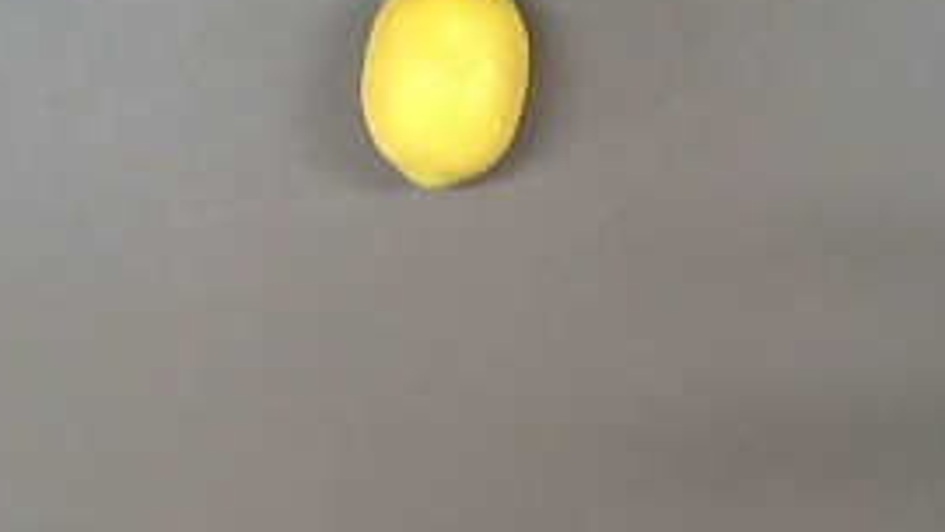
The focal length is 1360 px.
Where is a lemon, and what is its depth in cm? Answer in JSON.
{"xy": [446, 50], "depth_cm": 52.1}
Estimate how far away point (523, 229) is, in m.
0.576
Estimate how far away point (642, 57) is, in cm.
56.4
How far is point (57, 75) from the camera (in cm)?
56.7
